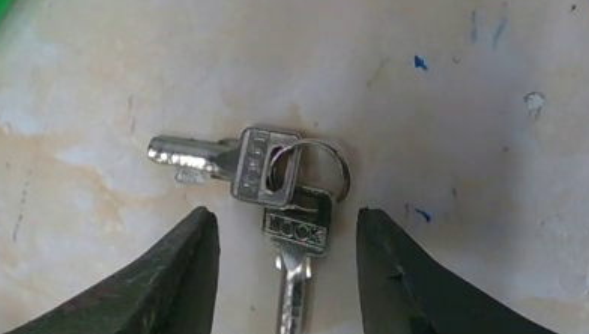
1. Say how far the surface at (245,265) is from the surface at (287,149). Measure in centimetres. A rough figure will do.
I get 3 cm.
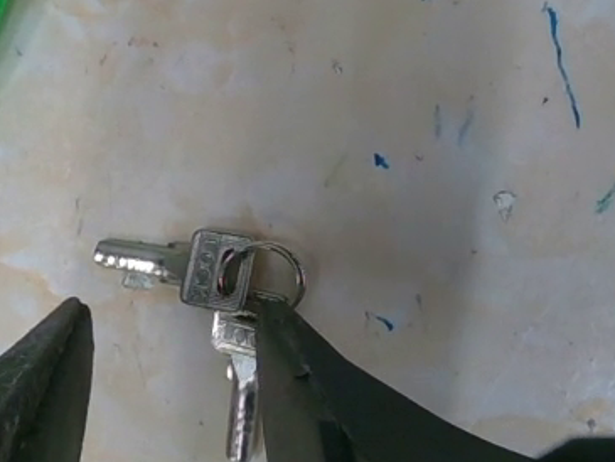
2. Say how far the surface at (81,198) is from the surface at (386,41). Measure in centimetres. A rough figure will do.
I get 8 cm.
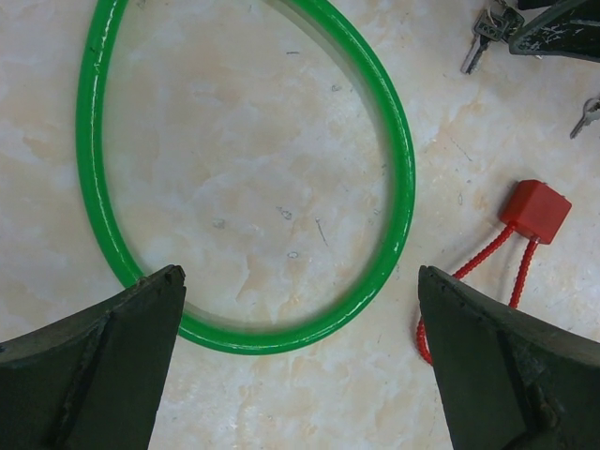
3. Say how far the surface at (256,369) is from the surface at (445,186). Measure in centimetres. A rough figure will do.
I get 16 cm.
